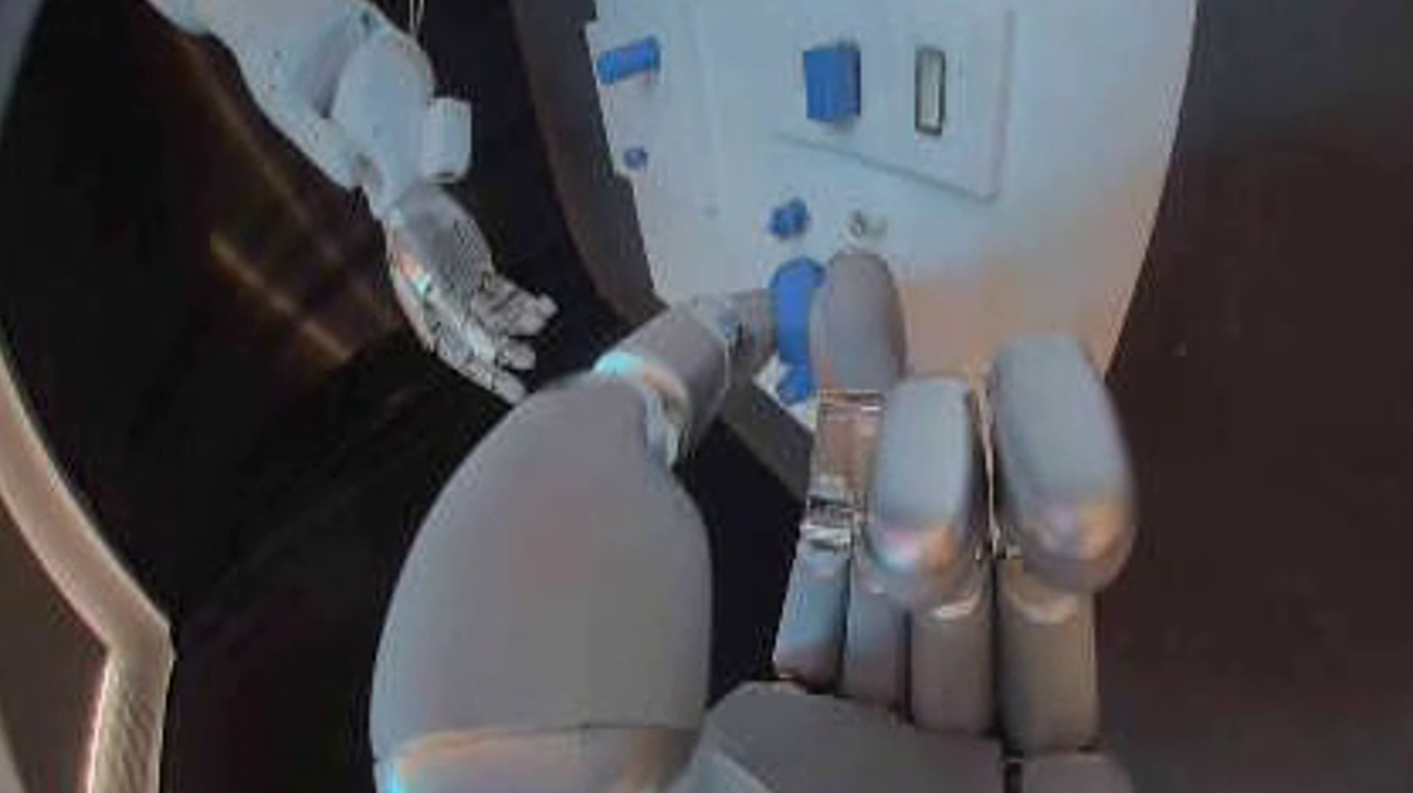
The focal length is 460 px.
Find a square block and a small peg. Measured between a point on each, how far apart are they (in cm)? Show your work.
Square block: at (835, 83), depth: about 14.8 cm
Small peg: at (791, 218), depth: about 22.1 cm
Gap across the image: about 2.1 cm
Depth gap = 22.1 - 14.8 = 7.3 cm
Distance = sqrt(gap across the image^2 + depth gap^2) = sqrt(2.1^2 + 7.3^2) = 7.6 cm
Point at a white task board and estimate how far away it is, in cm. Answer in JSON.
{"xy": [1062, 22], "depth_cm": 9.6}
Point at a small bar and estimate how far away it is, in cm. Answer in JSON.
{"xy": [628, 62], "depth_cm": 22.8}
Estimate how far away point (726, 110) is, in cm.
23.0
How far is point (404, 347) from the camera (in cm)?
100.4
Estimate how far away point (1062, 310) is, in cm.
14.1
